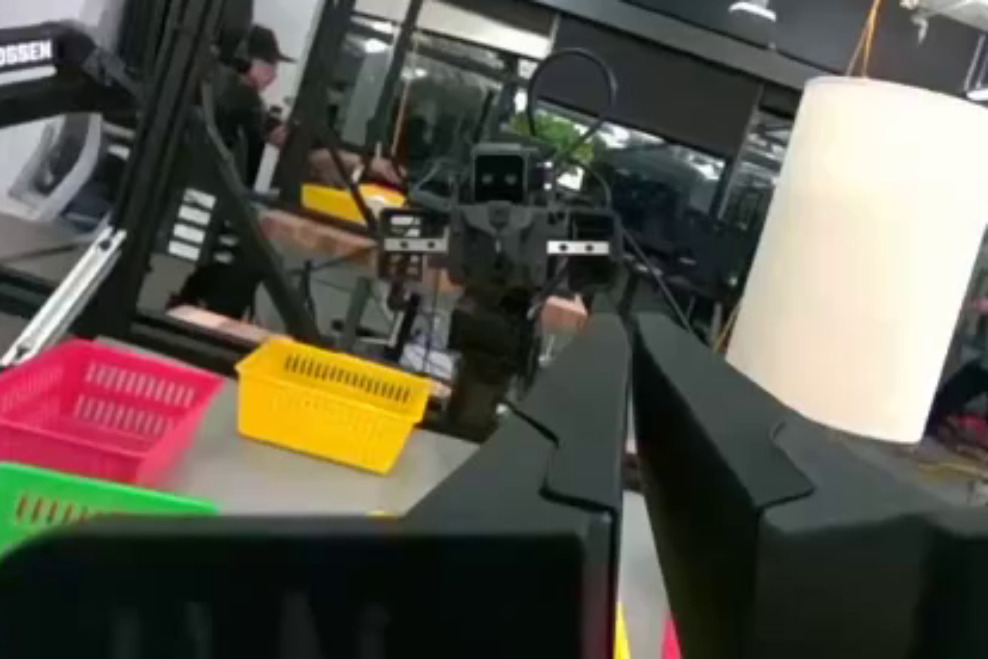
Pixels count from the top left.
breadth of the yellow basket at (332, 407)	13.9 cm
